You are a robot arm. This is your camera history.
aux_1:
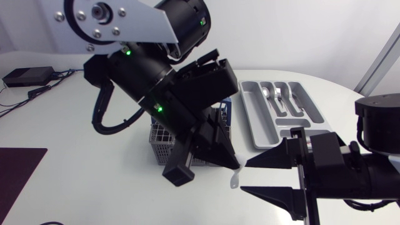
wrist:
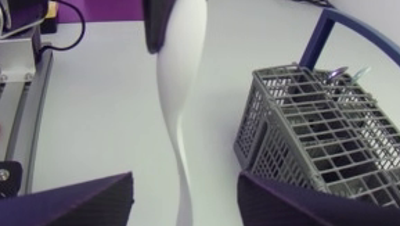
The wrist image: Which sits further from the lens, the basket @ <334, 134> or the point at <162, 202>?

The point at <162, 202> is more distant.

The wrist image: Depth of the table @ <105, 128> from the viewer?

41.4 cm.

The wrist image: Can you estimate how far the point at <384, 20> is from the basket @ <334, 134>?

roughly 74.5 cm

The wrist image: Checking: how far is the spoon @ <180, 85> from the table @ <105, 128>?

That's roughly 34.9 cm.

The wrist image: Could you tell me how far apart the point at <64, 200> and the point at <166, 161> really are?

The distance is about 31.3 cm.

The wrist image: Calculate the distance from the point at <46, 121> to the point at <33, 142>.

It comes to 5.7 cm.

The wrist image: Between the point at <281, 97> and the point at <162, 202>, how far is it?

My estimate is 17.3 cm.

